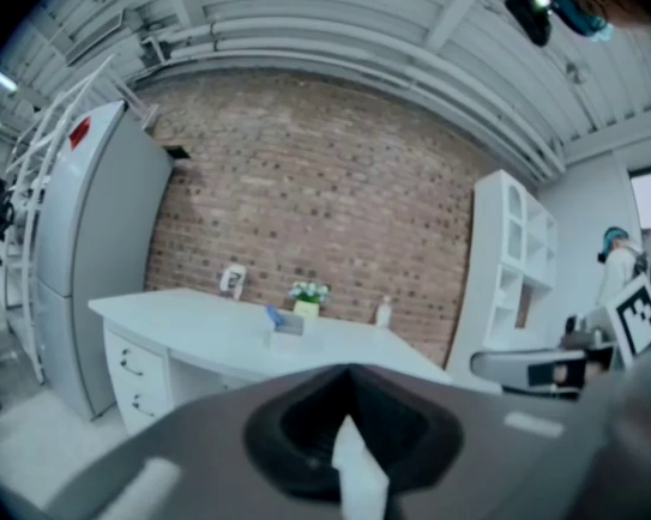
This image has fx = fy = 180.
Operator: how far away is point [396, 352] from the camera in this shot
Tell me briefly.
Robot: Somewhere near 23.0 inches.
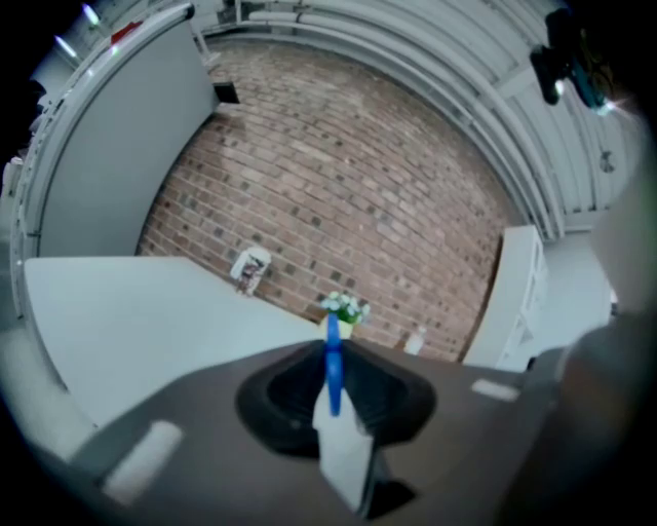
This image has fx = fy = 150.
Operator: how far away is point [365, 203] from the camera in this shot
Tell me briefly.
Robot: Somewhere near 26.3 inches.
